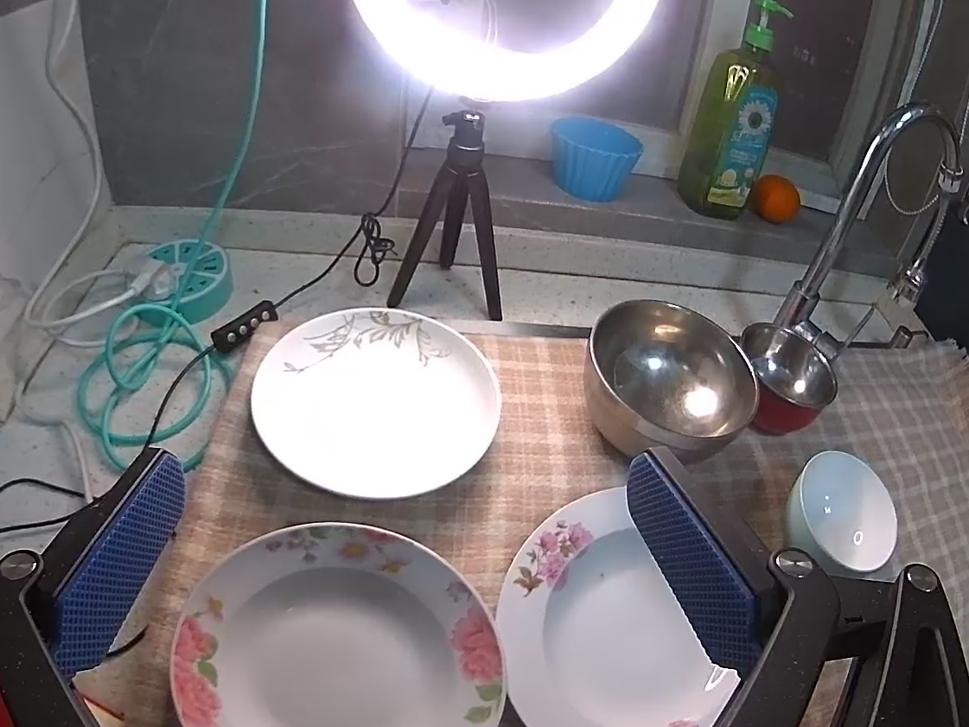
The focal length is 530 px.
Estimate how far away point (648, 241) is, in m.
0.589
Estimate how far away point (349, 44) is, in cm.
47.3
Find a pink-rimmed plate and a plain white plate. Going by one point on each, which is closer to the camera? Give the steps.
Pink-rimmed plate: at (337, 665), depth ≈ 24.7 cm
Plain white plate: at (376, 401), depth ≈ 40.7 cm
Depths: 24.7 < 40.7
Answer: pink-rimmed plate
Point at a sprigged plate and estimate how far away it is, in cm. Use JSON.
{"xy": [599, 630], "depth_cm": 26.4}
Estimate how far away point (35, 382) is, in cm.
41.7
